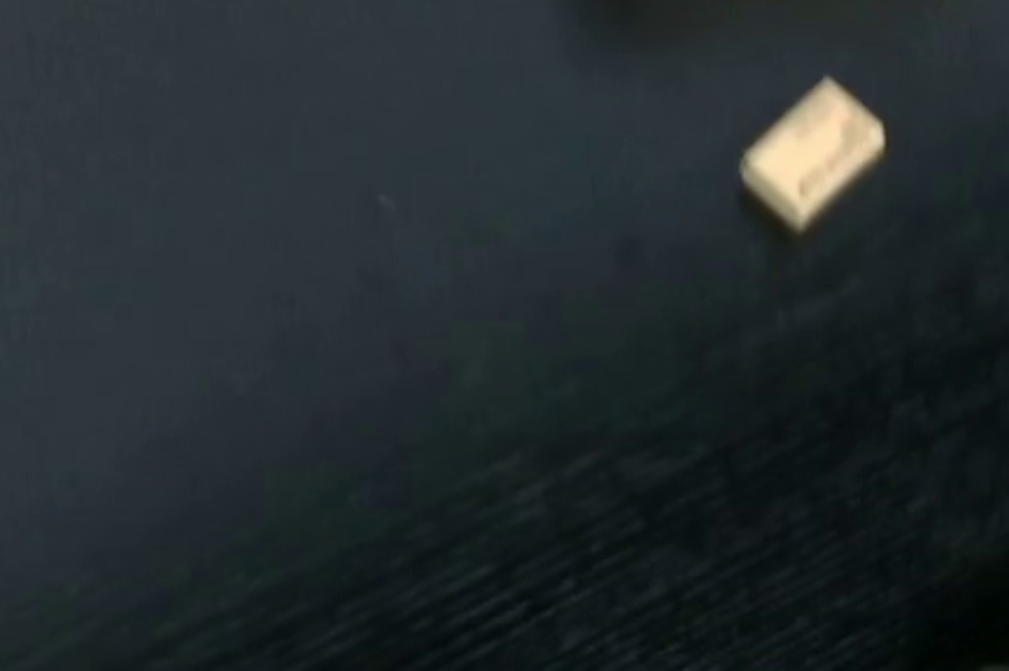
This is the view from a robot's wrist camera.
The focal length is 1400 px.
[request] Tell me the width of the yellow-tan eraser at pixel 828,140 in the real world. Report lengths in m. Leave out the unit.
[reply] 0.027
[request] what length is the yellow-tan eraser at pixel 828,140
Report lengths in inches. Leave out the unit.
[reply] 1.6
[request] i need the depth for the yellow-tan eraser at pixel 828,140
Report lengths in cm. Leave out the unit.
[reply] 39.8
